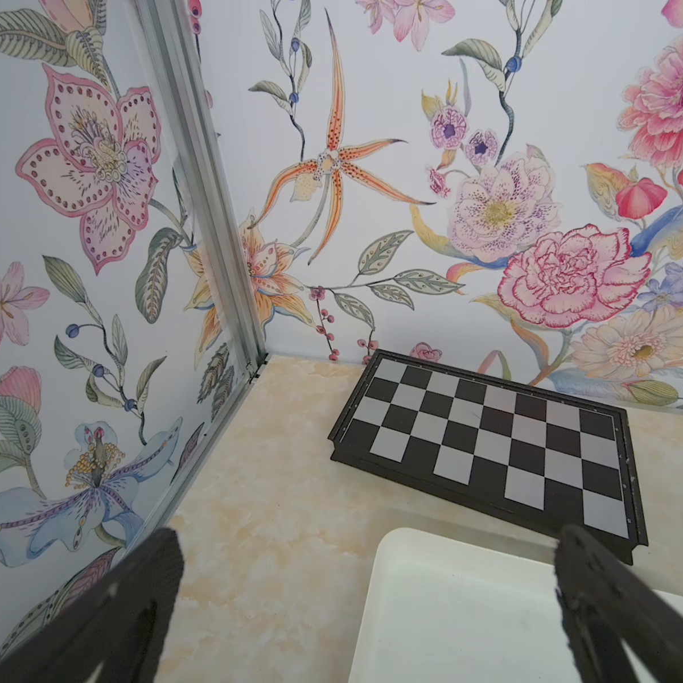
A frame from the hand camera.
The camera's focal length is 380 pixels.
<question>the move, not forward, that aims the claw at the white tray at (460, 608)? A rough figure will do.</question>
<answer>right: 8 cm, then down: 26 cm</answer>
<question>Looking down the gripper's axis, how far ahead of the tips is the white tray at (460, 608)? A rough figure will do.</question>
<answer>13 cm</answer>
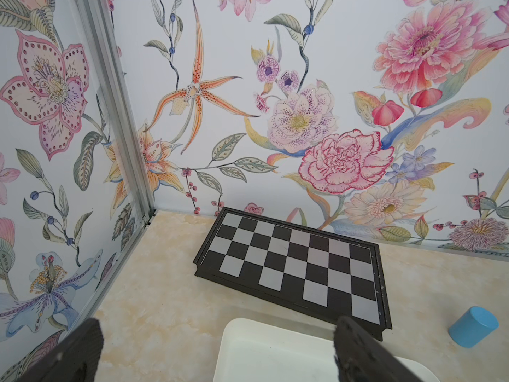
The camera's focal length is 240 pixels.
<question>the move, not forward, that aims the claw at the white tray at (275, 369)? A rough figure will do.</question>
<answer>right: 8 cm, then down: 26 cm</answer>
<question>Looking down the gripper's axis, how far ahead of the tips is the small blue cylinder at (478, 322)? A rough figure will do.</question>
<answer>15 cm</answer>
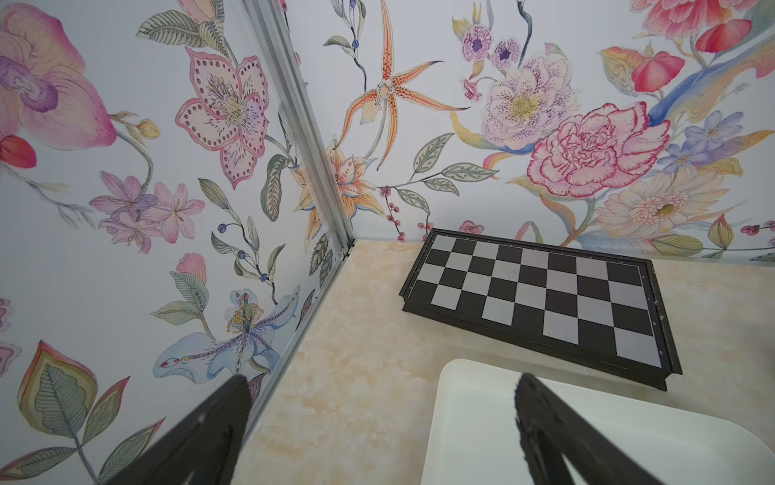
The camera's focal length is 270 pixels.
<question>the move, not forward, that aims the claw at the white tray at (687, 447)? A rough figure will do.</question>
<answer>right: 29 cm, then down: 19 cm</answer>
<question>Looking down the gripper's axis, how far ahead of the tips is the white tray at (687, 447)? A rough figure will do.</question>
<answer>8 cm</answer>
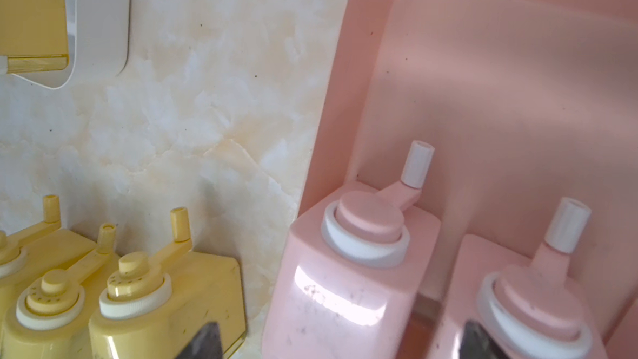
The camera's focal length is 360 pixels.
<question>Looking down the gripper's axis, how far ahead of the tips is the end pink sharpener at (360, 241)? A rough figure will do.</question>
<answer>4 cm</answer>
